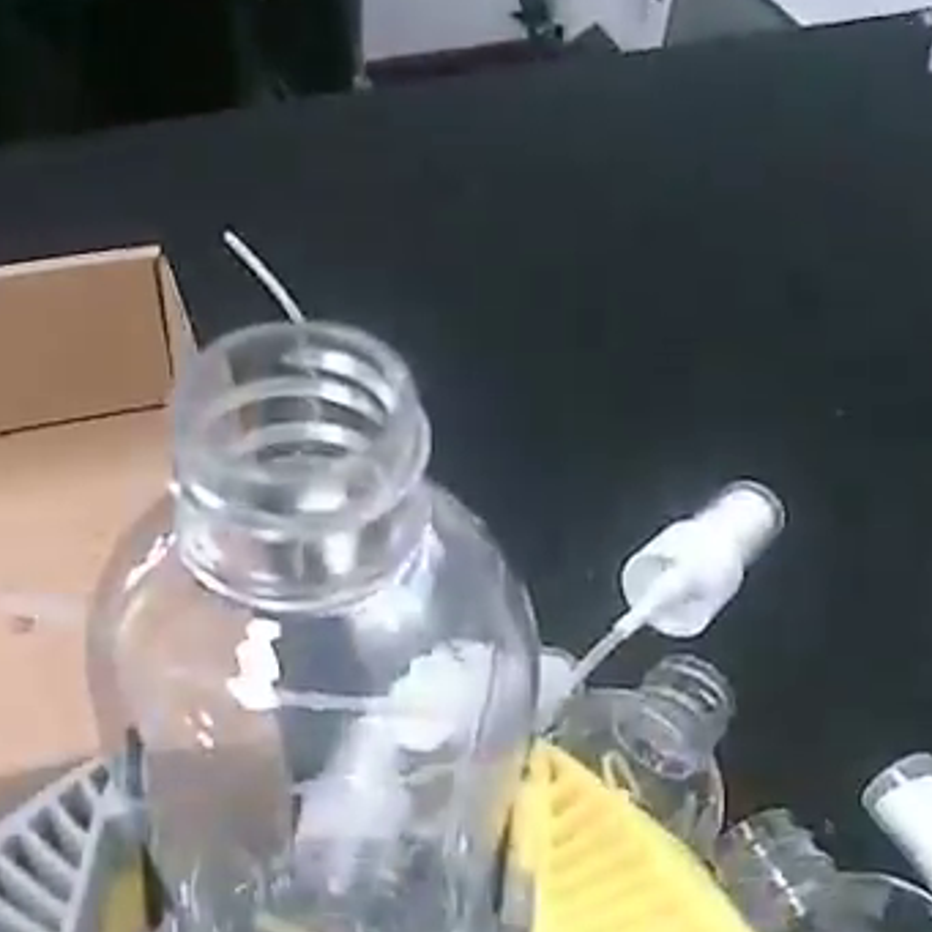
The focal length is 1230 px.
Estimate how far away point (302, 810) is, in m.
0.109
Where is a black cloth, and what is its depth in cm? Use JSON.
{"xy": [802, 263], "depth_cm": 46.3}
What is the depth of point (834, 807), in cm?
29.7
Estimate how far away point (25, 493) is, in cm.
43.6
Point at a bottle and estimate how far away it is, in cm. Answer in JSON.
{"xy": [318, 640], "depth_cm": 10.3}
